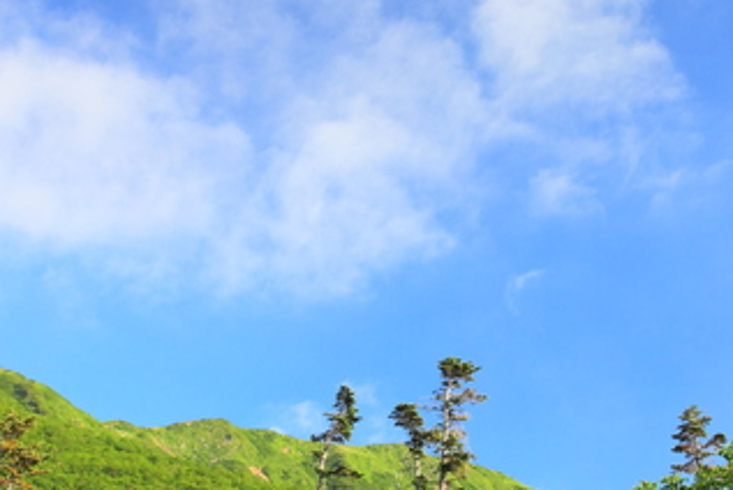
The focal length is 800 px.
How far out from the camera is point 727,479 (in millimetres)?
28306

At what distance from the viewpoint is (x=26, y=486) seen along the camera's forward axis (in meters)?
33.2

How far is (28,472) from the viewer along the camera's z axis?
31.4 meters

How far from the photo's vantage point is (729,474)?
1114 inches

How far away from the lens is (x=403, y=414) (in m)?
43.8

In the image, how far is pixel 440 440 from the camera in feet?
134

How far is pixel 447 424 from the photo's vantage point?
137 ft

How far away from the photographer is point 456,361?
140ft
